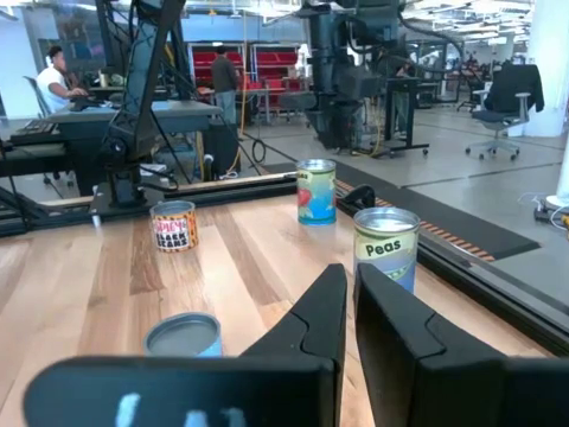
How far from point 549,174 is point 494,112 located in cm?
103.8

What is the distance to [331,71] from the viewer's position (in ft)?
1.924

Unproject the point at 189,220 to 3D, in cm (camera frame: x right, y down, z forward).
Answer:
(-13.9, 1.0, 58.0)

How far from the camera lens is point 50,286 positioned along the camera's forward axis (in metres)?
0.505

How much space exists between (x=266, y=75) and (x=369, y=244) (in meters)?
4.807

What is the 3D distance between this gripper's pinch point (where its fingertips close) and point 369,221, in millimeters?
291

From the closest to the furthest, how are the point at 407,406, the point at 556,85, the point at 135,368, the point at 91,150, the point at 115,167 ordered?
the point at 135,368, the point at 407,406, the point at 115,167, the point at 91,150, the point at 556,85

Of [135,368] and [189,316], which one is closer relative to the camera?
[135,368]

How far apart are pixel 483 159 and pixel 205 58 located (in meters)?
3.435

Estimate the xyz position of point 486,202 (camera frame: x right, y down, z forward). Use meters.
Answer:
(1.677, -0.094, 3.045)

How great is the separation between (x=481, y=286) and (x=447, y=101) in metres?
5.321

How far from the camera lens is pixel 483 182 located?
3523 mm

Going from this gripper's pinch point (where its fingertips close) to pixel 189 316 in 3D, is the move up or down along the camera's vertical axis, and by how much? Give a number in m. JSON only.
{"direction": "down", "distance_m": 0.078}

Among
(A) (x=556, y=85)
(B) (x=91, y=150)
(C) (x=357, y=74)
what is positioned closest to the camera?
(C) (x=357, y=74)

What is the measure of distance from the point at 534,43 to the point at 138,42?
5.023 m

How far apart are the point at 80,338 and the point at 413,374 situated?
42.1cm

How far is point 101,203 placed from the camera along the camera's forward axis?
0.740 m

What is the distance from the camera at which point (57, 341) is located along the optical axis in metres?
0.399

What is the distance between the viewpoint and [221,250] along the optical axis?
1.894ft

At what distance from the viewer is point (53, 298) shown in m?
0.477

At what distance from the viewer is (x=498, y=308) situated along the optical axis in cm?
38.7

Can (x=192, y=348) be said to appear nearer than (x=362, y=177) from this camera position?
Yes

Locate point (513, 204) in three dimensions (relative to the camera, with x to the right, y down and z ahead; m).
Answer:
(1.864, -0.073, 2.960)

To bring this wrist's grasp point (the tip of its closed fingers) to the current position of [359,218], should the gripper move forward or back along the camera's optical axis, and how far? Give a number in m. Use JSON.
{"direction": "forward", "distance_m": 0.291}

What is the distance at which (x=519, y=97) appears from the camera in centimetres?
412.3

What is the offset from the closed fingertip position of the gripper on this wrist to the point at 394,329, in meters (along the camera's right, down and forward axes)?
(0.000, 0.001, -0.040)

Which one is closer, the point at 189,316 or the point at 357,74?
the point at 189,316
